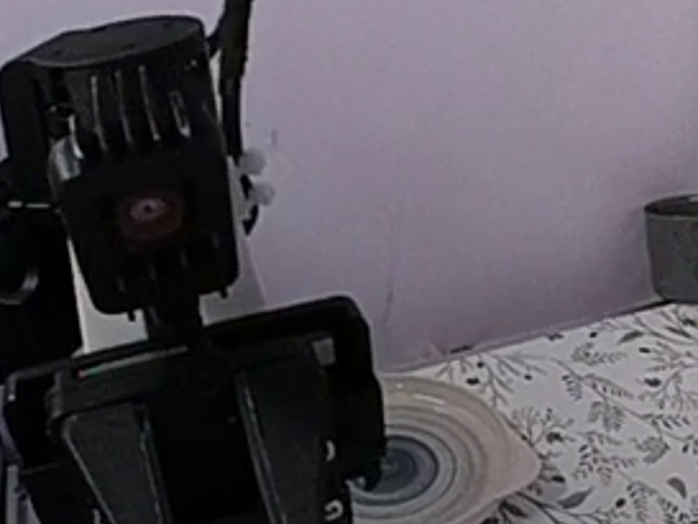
depth of the spot at (x=517, y=486)
In centimetres, please.
Answer:
56.4 cm from the camera.
Which one is more in the foreground, the spot at (x=200, y=70) or the spot at (x=453, y=492)?
Answer:
The spot at (x=200, y=70) is nearer the lens.
Depth reading at the spot at (x=683, y=198)? In centimetres, please.
Answer:
That's 83.9 cm.
When you look at this photo, can you tell me which of the two, the spot at (x=678, y=328) or the spot at (x=111, y=44), is positioned farther away from the camera that took it?
Answer:
The spot at (x=678, y=328) is further.
